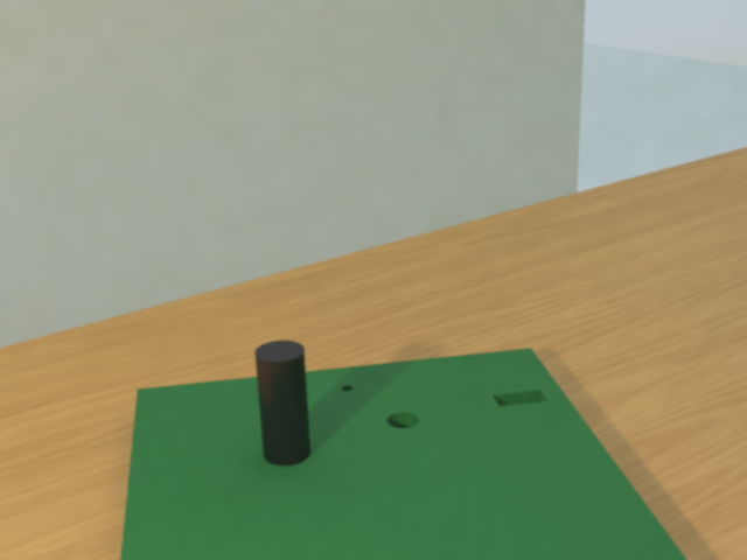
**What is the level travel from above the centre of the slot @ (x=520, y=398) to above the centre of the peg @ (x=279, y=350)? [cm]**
10.3 cm

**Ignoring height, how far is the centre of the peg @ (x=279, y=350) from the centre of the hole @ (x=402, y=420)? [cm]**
5.1 cm

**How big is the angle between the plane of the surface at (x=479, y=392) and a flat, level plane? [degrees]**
0°

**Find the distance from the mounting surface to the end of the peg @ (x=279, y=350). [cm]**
4.4 cm

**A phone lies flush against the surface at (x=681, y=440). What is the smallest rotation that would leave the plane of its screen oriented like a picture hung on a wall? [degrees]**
90°

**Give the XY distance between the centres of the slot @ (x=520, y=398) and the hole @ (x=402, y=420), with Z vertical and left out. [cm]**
5.2 cm

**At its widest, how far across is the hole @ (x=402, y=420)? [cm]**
1.3 cm

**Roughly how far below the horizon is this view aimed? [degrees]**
22°

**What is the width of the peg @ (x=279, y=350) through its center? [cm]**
1.8 cm

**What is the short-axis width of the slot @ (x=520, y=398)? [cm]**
1.0 cm

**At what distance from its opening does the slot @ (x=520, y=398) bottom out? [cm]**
0.5 cm

